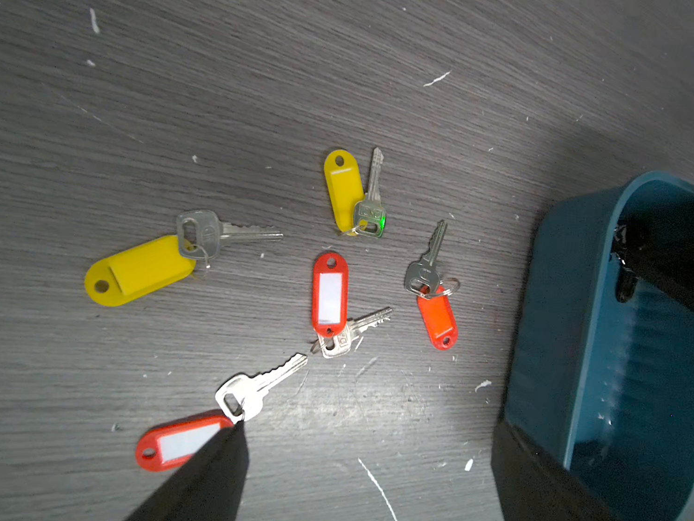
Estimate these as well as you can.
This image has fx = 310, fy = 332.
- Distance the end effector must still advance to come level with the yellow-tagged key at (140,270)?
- 3.0 in
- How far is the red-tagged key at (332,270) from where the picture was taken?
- 7.6 in
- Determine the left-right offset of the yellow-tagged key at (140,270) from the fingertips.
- Left by 4.4 in
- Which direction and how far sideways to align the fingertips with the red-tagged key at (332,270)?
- Left by 0.7 in
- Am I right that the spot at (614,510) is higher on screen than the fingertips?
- No
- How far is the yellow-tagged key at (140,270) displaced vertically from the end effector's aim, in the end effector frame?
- Up by 0.7 in
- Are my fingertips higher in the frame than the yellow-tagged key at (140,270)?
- No
